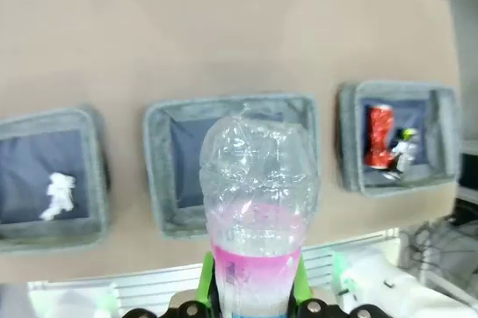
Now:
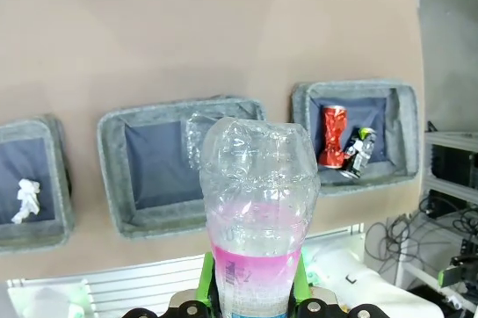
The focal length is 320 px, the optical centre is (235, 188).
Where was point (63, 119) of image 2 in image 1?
[104, 110]
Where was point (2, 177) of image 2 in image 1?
[32, 170]
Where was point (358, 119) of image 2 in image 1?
[400, 120]
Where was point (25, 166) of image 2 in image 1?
[58, 159]
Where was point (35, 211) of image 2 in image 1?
[68, 207]
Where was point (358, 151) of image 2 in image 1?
[401, 152]
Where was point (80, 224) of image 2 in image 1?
[117, 223]
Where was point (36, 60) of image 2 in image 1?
[74, 48]
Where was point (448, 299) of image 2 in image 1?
[472, 306]
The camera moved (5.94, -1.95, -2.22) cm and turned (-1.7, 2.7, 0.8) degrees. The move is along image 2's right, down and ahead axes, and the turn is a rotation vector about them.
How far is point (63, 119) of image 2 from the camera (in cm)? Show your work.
Same point in image 1: (104, 110)
Lens distortion: too large to triangulate
Depth by eye ≈ 51.8 cm
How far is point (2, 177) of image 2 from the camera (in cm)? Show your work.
Same point in image 1: (32, 170)
Lens distortion: too large to triangulate
Depth by eye ≈ 50.2 cm
